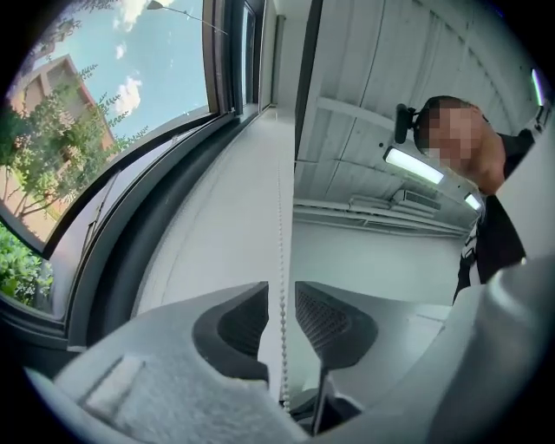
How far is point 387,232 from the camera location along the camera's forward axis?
6.377ft

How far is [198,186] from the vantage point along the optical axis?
265 mm

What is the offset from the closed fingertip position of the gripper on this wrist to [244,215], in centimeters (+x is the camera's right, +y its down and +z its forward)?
(-5.9, -6.2, 9.5)

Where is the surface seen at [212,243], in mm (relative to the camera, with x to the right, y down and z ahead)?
(-92, 32, 176)

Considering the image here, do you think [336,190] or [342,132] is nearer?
[342,132]

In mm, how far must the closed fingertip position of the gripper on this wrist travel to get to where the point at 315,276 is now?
1654

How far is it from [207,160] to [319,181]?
1706mm

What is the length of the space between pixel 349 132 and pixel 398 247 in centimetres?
214.2

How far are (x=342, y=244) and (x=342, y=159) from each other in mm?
1196

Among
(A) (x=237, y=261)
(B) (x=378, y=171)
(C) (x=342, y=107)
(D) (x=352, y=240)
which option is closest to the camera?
(A) (x=237, y=261)

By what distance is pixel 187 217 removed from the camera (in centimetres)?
21.5

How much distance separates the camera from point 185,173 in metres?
0.238

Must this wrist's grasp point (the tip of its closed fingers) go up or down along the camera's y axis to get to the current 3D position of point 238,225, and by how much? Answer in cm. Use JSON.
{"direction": "up", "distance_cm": 4.7}

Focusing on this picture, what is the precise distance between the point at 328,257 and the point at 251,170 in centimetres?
172.7

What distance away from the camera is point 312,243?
5.978ft

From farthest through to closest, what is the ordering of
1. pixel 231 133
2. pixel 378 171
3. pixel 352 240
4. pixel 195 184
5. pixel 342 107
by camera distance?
pixel 352 240
pixel 378 171
pixel 342 107
pixel 231 133
pixel 195 184

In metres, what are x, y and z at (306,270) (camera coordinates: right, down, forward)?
(0.371, 0.638, 1.587)

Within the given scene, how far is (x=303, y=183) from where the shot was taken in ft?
5.994

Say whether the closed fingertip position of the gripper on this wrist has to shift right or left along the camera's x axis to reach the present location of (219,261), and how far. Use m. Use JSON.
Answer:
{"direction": "left", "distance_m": 0.084}

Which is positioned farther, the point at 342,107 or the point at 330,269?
the point at 330,269

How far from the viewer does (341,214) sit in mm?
1755

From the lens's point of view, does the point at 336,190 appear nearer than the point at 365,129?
No

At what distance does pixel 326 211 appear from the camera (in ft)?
5.790

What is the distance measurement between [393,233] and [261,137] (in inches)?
106.67

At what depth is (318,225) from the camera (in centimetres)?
200.3

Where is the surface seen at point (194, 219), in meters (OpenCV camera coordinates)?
(-0.149, -0.002, 0.214)

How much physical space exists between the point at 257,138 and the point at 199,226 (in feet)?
1.273
